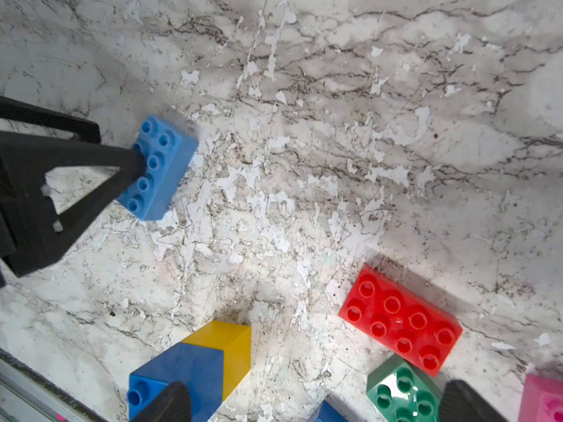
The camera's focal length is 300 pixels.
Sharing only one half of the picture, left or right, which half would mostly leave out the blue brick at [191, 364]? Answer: right
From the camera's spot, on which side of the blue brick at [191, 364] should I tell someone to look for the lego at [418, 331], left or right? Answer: right
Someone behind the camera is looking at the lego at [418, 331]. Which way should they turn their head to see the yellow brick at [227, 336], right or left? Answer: left
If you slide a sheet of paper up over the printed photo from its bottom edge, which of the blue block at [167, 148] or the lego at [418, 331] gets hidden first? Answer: the lego
